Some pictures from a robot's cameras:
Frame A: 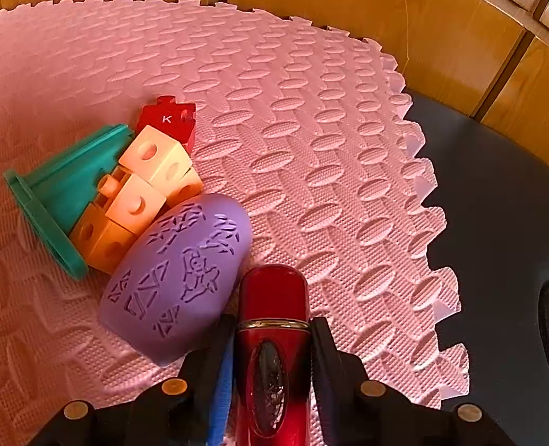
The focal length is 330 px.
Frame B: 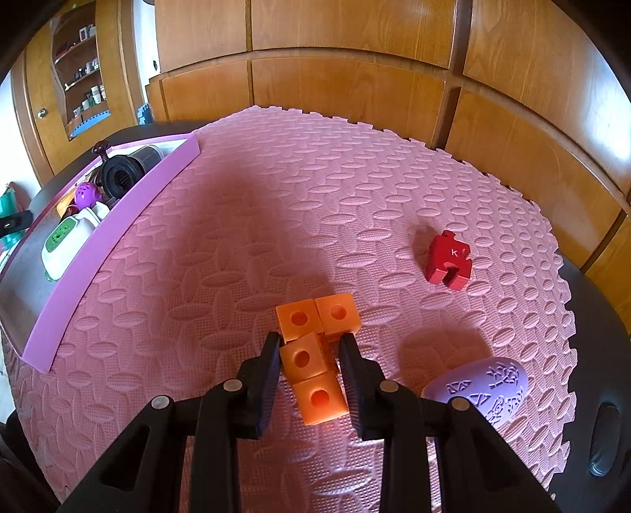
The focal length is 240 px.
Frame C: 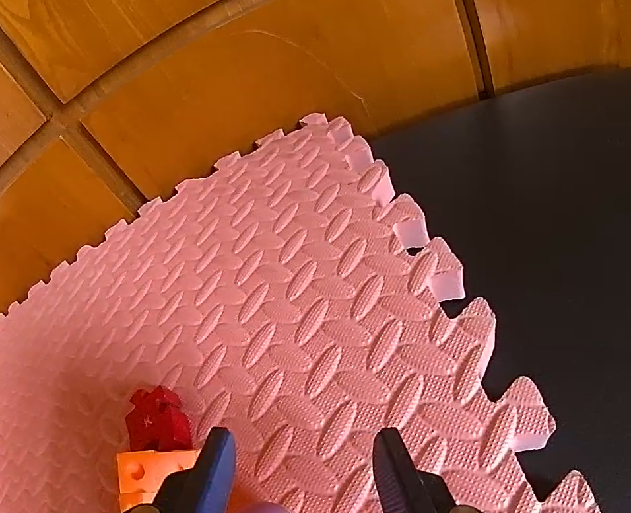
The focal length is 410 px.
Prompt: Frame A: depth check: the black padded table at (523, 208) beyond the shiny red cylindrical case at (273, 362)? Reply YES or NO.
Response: YES

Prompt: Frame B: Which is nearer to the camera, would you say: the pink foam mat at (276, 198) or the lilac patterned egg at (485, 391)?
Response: the lilac patterned egg

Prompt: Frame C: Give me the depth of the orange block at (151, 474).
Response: Looks like 14.9 centimeters.

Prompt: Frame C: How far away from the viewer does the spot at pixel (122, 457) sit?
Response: I'd say 15.6 centimeters.

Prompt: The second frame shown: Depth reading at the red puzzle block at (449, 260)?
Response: 14.6 centimeters or so.

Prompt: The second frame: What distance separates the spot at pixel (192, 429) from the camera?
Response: The depth is 6.2 centimeters.

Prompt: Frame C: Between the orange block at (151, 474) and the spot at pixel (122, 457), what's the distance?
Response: My estimate is 1.9 centimeters.

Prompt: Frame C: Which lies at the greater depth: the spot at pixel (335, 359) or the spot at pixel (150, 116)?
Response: The spot at pixel (150, 116) is the farther one.

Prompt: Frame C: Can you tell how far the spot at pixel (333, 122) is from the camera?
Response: 34.7 centimeters.

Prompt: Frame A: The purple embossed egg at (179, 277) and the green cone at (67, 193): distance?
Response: I get 5.7 centimeters.

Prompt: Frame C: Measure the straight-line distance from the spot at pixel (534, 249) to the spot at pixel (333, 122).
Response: It's about 21.3 centimeters.

